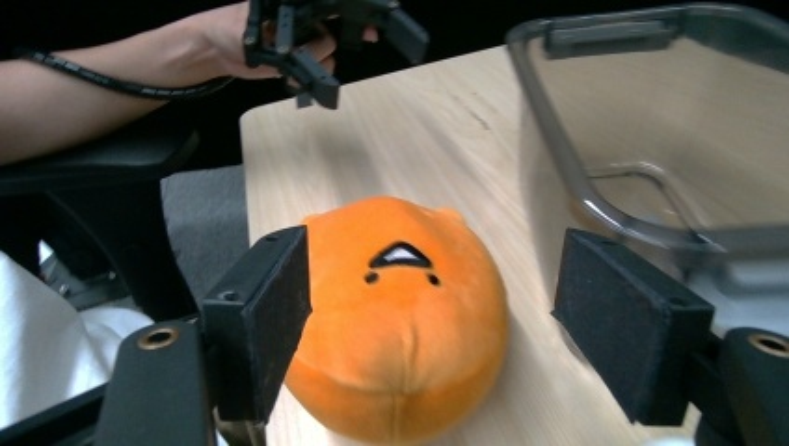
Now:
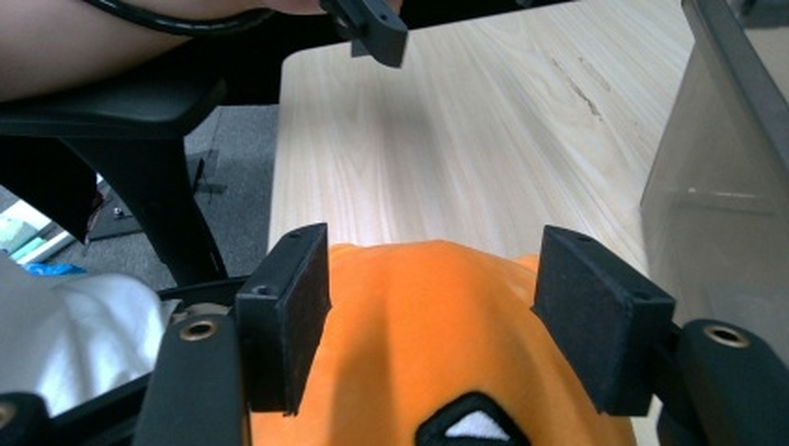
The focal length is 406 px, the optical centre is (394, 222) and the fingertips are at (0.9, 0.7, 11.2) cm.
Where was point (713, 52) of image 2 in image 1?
[521, 84]
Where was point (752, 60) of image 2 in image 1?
[538, 88]
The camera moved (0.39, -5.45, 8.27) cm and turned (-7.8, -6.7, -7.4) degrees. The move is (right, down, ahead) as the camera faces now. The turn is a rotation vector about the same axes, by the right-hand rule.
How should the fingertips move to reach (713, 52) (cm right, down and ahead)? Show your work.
Same point in image 1: (521, 84)
Lens distortion: small
Corrected for the turn = (521, 84) rotated by (7.8, 6.7, 7.4) degrees = (607, 33)
Shift in x = 607 − 713 = -106 px
Pixels from centre = 607 − 394 = 213 px
Depth = (focal length × move right − pixels from centre × move ahead) ÷ shift = (406 × 0.39 − 213 × 8.27) ÷ (-106) = (158.34 − 1761.51) ÷ (-106) = -1603.17 ÷ (-106) = 15.1 cm
Right of the camera ≈ 12.0 cm
Down from the camera ≈ -6.4 cm
Offset = (right, down, depth) − fingertips = (12.0, -6.4, 15.1) − (0.9, 0.7, 11.2) = (11.1, -7.1, 3.9) cm
Between the fingers? no
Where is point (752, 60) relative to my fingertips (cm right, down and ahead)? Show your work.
Same point in image 1: (538, 88)
Lens distortion: small
Corrected for the turn = (538, 88) rotated by (7.8, 6.7, 7.4) degrees = (626, 40)
Shift in x = 626 − 752 = -126 px
Pixels from centre = 626 − 394 = 232 px
Depth = (focal length × move right − pixels from centre × move ahead) ÷ shift = (406 × 0.39 − 232 × 8.27) ÷ (-126) = (158.34 − 1918.64) ÷ (-126) = -1760.3 ÷ (-126) = 14.0 cm
Right of the camera ≈ 12.5 cm
Down from the camera ≈ -5.7 cm
Offset = (right, down, depth) − fingertips = (12.5, -5.7, 14.0) − (0.9, 0.7, 11.2) = (11.6, -6.4, 2.8) cm
Between the fingers? no
